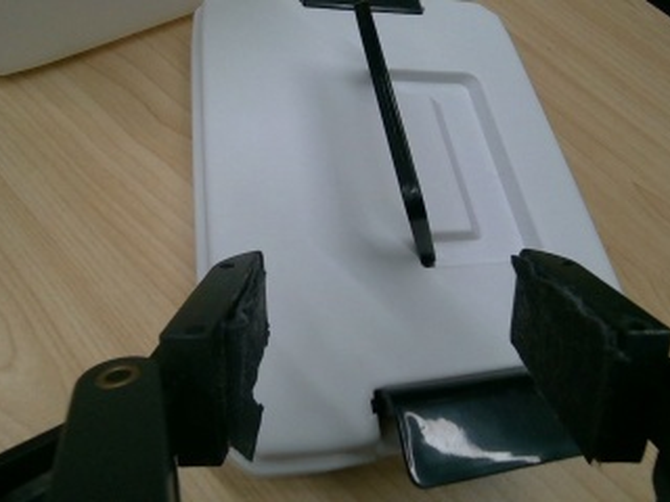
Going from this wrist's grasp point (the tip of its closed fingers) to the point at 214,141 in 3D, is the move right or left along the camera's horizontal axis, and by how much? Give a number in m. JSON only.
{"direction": "left", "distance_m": 0.063}

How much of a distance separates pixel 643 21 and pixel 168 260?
1.306 feet

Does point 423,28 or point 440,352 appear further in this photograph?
point 423,28

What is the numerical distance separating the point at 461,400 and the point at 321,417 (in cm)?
4.7

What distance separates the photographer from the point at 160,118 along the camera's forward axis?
0.741 ft

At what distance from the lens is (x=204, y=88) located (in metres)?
0.205

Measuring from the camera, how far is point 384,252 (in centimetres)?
18.2

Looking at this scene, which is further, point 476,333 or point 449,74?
point 449,74

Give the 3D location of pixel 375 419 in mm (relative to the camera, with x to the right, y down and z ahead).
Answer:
(14, 57, 153)

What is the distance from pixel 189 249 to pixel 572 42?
0.304 metres

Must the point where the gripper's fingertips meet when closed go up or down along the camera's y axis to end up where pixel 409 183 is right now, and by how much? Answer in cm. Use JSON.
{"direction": "up", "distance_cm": 3.0}

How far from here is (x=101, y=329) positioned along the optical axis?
7.00 inches

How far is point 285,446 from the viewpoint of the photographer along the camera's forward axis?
14.5 centimetres

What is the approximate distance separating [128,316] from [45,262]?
0.041 meters

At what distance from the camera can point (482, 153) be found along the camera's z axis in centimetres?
22.5

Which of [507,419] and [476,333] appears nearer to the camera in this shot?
[507,419]

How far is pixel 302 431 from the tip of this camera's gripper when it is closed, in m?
0.067

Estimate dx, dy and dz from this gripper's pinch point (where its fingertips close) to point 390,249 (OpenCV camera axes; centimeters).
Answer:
(1.0, -0.7, 7.1)

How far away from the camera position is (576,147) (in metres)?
0.273

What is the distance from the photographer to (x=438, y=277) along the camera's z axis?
182mm

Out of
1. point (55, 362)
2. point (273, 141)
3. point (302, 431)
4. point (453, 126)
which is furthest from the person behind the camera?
point (453, 126)

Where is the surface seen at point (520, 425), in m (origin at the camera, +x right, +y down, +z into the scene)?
(0.061, 0.058, 0.148)

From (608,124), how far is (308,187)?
8.65 inches

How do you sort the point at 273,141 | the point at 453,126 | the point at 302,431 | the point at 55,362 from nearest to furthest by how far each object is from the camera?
1. the point at 302,431
2. the point at 55,362
3. the point at 273,141
4. the point at 453,126

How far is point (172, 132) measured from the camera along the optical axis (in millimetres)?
223

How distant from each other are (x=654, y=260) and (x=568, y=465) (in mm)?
129

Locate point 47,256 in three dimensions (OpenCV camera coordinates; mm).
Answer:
(-116, 2, 186)
